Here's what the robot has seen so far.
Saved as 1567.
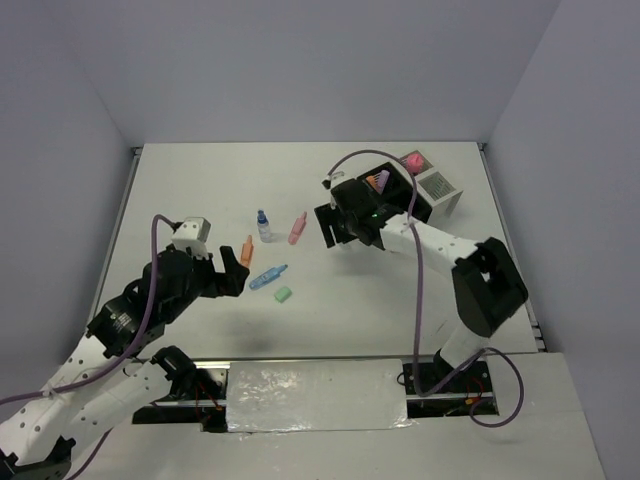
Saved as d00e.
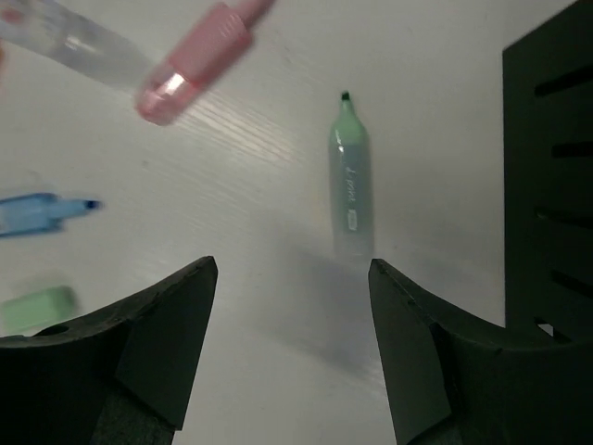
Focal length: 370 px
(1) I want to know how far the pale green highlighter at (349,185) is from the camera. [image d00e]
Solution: About 227 mm.
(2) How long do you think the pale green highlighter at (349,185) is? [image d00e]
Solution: About 104 mm, I think.
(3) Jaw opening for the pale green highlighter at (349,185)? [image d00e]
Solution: Just about 26 mm.
